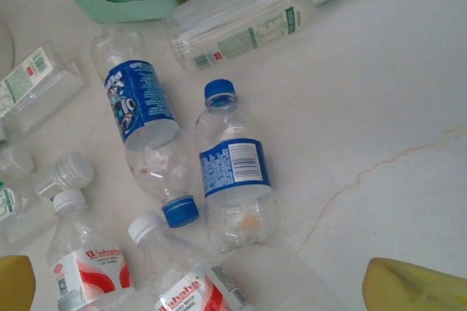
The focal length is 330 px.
the label @ <200, 306> depth estimate	0.247 m.
width of the bottle @ <157, 154>	0.054 m.
estimated depth of the bottle @ <157, 154>	0.311 m.
